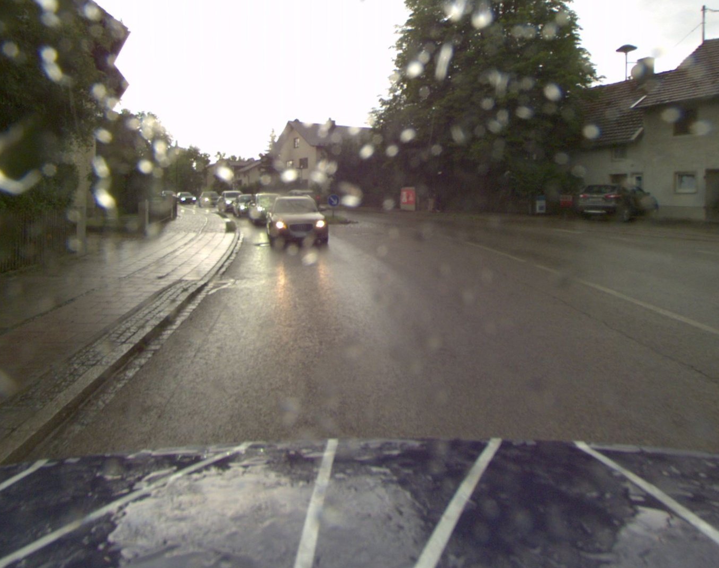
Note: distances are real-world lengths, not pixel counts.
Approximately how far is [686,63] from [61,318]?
94.9 feet

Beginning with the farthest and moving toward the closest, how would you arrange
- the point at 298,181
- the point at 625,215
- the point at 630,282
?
1. the point at 298,181
2. the point at 625,215
3. the point at 630,282

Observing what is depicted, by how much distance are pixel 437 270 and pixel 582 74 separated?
20347mm

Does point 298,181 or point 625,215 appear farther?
point 298,181

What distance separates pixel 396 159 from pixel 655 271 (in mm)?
20244

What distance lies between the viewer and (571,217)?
23.6 m

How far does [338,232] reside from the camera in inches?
742

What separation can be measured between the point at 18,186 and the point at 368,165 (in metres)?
31.0

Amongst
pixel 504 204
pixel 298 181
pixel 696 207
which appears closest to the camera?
pixel 696 207

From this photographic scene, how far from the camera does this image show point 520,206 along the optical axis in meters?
24.2

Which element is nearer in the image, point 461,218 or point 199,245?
point 199,245

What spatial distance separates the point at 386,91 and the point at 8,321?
89.8 ft

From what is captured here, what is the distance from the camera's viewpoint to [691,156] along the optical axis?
2135 cm

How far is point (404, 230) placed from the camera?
19321 millimetres

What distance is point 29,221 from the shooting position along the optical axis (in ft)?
27.5

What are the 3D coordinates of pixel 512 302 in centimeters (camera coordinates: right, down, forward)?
(220, 22, 732)

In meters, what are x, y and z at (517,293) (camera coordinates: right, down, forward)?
(2.46, 0.10, 7.94)

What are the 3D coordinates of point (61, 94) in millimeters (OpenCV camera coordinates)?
(-4912, -3081, 7233)

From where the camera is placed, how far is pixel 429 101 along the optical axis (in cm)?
2452

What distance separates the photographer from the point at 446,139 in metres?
24.0

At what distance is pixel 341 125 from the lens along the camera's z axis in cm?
6257

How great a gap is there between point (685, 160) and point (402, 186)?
54.8ft

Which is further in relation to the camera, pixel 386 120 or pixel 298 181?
pixel 298 181
